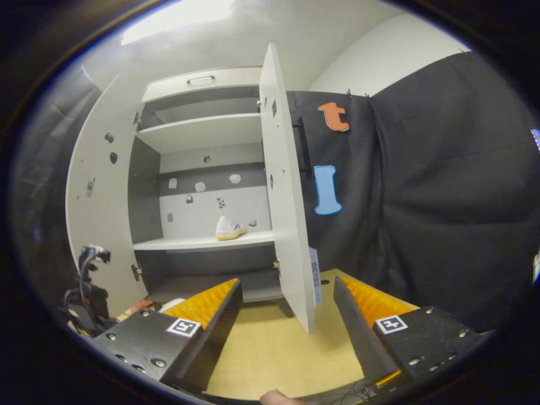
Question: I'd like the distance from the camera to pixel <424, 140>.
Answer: about 25.6 inches

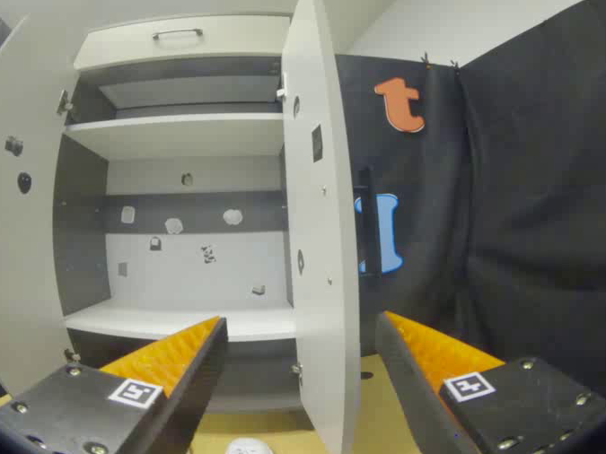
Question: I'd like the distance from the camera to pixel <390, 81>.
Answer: about 39.8 inches

